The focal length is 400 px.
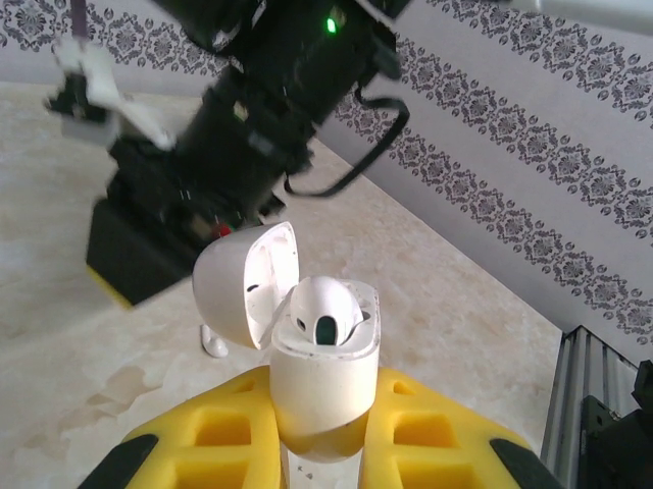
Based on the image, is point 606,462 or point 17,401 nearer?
point 17,401

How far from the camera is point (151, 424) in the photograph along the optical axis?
65 millimetres

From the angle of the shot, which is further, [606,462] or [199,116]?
[606,462]

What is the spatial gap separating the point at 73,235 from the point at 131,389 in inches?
6.15

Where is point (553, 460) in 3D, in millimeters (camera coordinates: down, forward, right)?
(217, 404, 238)

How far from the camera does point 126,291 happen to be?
8.04 inches

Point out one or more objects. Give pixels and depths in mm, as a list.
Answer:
- white charging case (324, 372): 67 mm

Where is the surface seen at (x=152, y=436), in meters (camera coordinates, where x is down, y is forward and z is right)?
(0.029, 0.062, -0.026)

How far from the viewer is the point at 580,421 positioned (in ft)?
1.548

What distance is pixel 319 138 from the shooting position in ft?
2.970

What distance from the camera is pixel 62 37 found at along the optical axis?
0.500 m

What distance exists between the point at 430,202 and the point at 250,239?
0.754 metres

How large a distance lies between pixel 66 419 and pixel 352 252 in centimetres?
37.1

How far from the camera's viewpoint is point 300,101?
185 millimetres

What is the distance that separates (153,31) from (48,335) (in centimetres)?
49.8

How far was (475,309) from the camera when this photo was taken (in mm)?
568

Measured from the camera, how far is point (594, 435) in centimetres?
43.7
